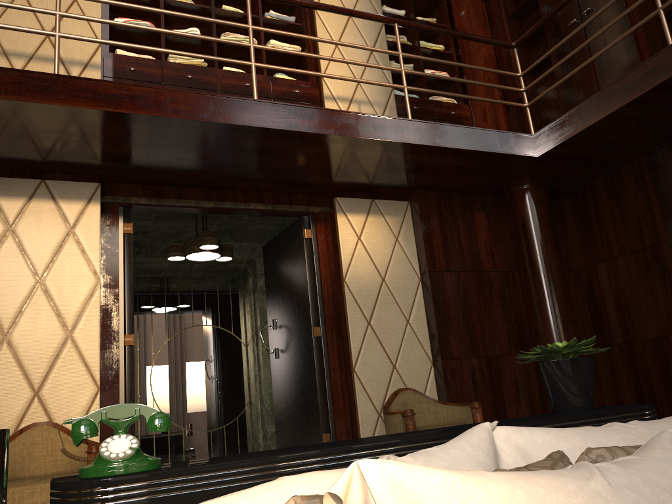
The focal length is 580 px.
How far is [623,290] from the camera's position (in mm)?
4157

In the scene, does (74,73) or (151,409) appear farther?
(74,73)

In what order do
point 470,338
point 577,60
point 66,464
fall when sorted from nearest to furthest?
point 66,464, point 470,338, point 577,60

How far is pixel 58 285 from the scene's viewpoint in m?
3.14

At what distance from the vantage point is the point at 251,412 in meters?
5.24

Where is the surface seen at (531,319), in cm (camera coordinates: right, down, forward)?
(135, 47, 402)

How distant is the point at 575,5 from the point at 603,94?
137cm

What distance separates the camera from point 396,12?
16.2 feet

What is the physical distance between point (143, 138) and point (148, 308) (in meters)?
2.47

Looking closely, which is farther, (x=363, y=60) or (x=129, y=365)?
(x=363, y=60)

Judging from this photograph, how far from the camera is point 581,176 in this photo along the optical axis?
429 cm

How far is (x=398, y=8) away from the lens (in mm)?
5197

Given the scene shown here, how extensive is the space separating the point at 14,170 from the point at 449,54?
3554 mm

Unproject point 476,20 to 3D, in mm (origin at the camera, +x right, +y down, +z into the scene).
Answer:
(1250, -2054, 5167)

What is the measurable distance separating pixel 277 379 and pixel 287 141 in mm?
1910

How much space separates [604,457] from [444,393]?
2904 mm

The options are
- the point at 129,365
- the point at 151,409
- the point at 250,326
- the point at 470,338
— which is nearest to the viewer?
the point at 151,409

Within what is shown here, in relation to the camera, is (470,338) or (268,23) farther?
(268,23)

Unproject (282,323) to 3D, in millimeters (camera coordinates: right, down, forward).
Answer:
(-393, 529, 4282)

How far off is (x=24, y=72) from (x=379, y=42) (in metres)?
2.73

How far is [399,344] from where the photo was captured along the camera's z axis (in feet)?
12.7

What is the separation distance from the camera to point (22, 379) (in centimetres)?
295

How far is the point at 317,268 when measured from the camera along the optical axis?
3965 mm
